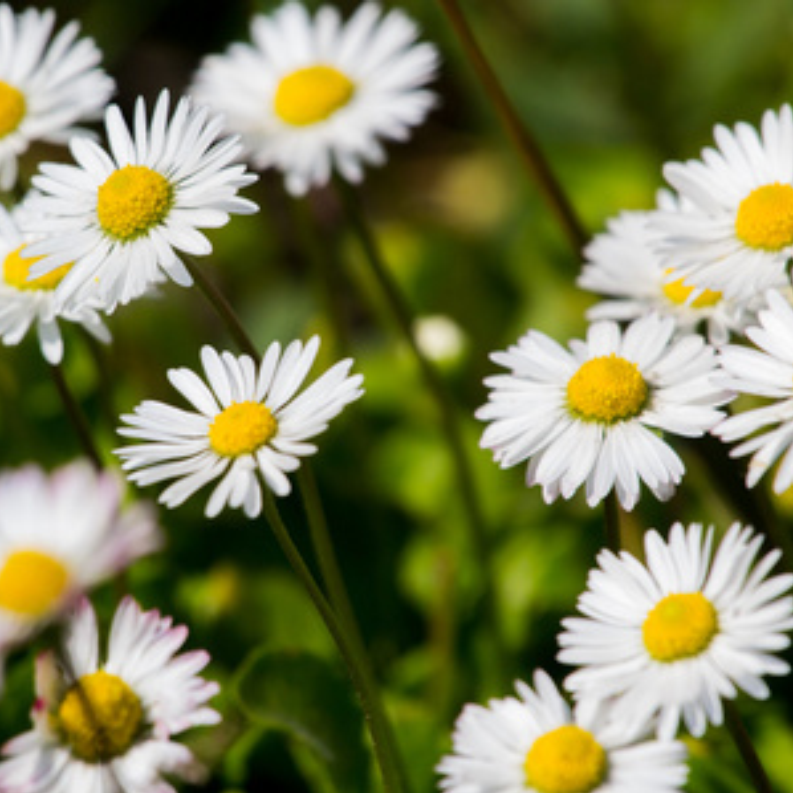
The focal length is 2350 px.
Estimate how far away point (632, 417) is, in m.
0.205
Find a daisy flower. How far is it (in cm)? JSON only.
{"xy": [600, 409], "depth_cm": 20.5}
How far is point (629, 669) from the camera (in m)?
0.194
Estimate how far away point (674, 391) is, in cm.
20.4
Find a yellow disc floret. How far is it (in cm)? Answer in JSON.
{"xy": [99, 717], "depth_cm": 20.5}
